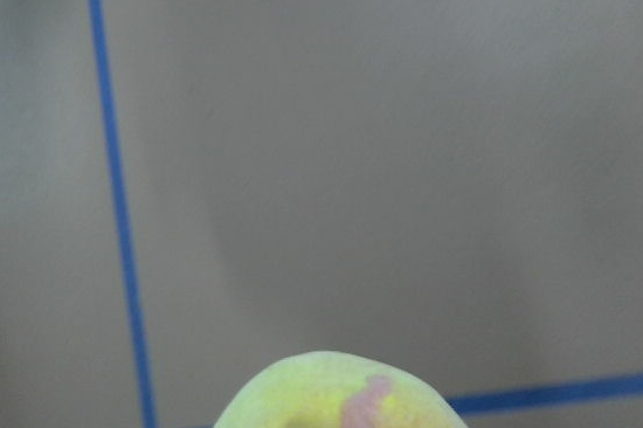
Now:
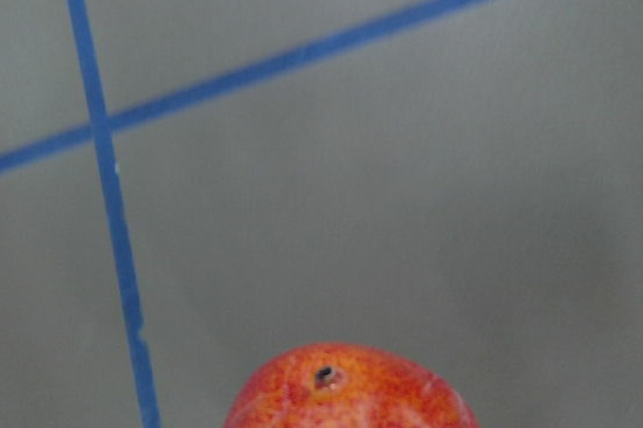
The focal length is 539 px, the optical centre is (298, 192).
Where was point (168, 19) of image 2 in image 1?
[214, 399]
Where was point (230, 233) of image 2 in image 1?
out of view
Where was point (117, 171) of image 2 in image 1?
out of view
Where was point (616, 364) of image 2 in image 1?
out of view
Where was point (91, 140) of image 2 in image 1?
out of view
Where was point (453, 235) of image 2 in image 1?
out of view
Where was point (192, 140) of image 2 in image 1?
out of view
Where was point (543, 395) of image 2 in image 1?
out of view
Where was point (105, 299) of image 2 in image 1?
out of view
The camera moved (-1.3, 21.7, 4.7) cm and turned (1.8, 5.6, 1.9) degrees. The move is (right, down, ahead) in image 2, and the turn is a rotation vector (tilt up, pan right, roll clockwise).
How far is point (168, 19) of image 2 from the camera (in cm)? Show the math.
Match in image 1: (214, 399)
Lens distortion: small
Without the rotation = (214, 399) rotated by (-1.8, -5.6, -1.9) degrees = (165, 427)
Parallax in y = 427 - 19 = 408 px
Pixels from centre = 427 - 192 = 235 px
Depth = (focal length * move down - pixels from centre * move ahead) / parallax = (539 * 21.7 - 235 * 4.7) / 408 = (11696.3 - 1104.5) / 408 = 10591.8 / 408 = 26.0 cm
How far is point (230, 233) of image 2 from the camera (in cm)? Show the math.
Match in image 1: out of view, so can't triangulate
Depth by eye ≈ 24.2 cm
